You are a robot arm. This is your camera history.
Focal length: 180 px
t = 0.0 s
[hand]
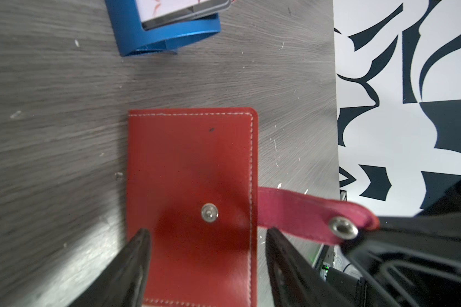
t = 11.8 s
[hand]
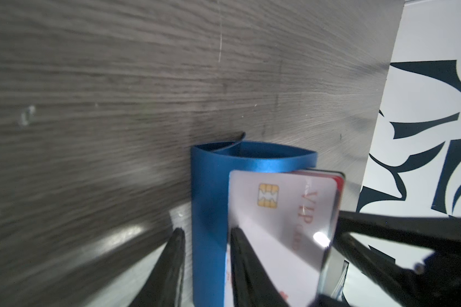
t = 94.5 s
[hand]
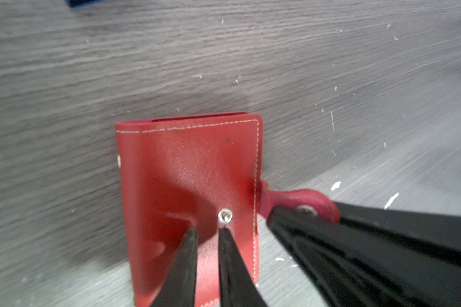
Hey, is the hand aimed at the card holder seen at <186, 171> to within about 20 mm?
No
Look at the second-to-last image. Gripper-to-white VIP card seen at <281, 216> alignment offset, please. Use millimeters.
Right 35 mm / up 21 mm
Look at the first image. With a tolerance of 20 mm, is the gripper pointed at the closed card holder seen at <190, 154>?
No
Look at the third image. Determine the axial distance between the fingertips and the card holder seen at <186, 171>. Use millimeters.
8 mm
